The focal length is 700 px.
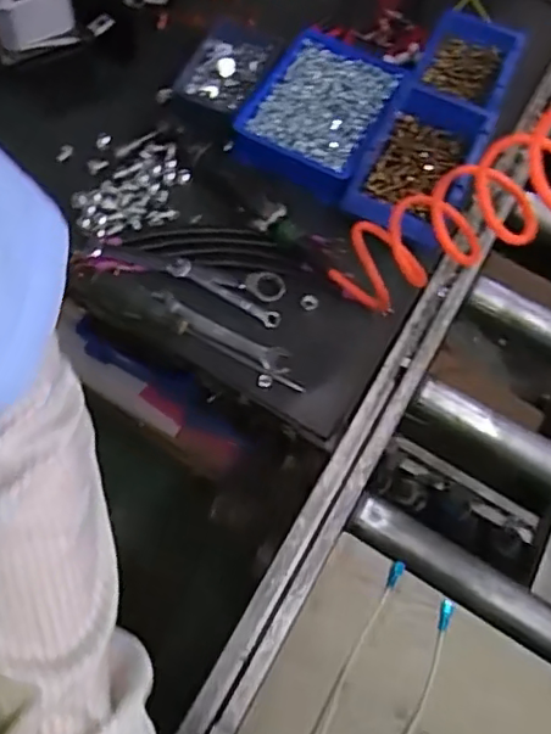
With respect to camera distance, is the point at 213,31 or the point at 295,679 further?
the point at 213,31

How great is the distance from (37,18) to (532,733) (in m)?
0.819

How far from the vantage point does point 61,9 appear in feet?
2.309

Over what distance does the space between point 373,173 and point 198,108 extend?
21.9 cm

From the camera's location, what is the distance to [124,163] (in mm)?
776

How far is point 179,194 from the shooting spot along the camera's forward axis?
770mm

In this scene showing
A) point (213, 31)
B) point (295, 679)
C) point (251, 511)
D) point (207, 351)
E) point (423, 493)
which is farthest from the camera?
point (251, 511)

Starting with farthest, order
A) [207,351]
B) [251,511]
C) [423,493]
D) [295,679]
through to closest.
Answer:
[251,511], [423,493], [207,351], [295,679]

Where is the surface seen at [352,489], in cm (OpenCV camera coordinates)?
(7.1, 11.2, 68.9)

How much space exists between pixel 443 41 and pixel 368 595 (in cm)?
63.2

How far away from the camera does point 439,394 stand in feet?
2.467

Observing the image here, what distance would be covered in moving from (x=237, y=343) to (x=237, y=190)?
0.581ft

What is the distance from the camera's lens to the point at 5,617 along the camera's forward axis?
33.0 cm

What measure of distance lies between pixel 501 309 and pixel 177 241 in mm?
370

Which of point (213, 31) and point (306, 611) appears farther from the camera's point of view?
point (213, 31)

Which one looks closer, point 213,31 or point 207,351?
point 207,351

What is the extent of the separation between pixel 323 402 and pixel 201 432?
1.270ft

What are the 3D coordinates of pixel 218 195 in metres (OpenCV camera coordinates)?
(-0.064, -0.194, 0.762)

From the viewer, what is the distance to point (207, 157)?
77.7 centimetres

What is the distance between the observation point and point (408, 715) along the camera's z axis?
62.9cm

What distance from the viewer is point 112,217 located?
2.447 feet

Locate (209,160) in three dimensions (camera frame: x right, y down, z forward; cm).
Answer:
(-7.7, -24.0, 77.7)

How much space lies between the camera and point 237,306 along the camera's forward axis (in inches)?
28.74
